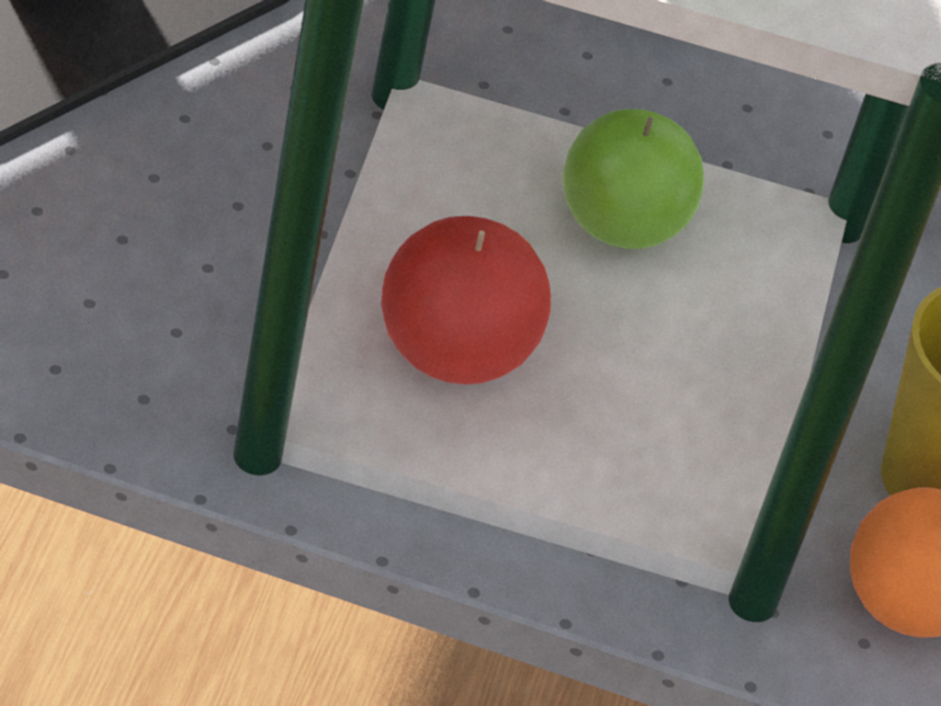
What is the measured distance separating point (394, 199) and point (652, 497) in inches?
7.65

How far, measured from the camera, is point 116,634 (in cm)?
221.9

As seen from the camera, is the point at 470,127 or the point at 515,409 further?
the point at 470,127

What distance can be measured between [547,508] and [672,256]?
16.2 cm

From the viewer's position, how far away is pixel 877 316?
1.246 m

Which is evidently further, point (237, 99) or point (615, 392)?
point (237, 99)

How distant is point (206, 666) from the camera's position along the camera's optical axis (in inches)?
87.14

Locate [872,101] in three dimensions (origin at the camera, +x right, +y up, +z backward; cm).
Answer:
(18.1, 11.3, -148.2)

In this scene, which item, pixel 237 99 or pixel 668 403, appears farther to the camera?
pixel 237 99

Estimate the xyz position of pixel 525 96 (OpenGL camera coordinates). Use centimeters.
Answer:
(2.6, 12.3, -157.9)

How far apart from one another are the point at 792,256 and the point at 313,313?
0.749 feet

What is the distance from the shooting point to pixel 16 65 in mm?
1527

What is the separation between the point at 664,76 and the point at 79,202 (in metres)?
0.300

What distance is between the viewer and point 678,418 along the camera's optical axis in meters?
1.446

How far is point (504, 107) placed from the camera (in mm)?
1550

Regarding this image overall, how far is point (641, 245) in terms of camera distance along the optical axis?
1.484 m

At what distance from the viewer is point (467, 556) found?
1.401 meters

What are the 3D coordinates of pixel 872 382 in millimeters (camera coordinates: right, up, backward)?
(183, -14, -1497)

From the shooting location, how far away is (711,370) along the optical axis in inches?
57.74

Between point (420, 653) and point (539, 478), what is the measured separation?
2.787ft

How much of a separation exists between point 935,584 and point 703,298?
0.638 ft
